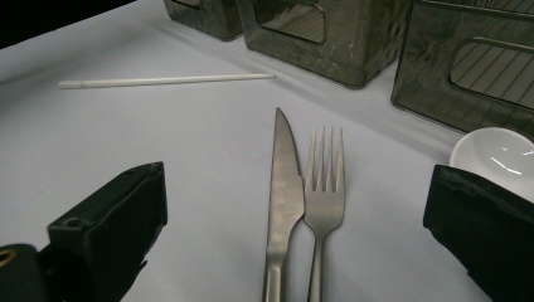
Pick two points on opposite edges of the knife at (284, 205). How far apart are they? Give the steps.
Actual span ≈ 2.0 cm
Edge pixels: (270, 205), (304, 207)
Span in pixels = sqrt((304 - 270)^2 + (207 - 205)^2) = 34 px
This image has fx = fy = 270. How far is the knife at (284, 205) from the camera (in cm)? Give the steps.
Distance = focal length * actual span / span in pixels = 270 * 2.0 / 34 = 15.9 cm
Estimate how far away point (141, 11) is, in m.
0.445
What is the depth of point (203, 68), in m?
0.287
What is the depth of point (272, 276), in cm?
13.4
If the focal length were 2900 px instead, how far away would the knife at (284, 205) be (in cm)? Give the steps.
Distance = focal length * actual span / span in pixels = 2900 * 2.0 / 34 = 170.6 cm
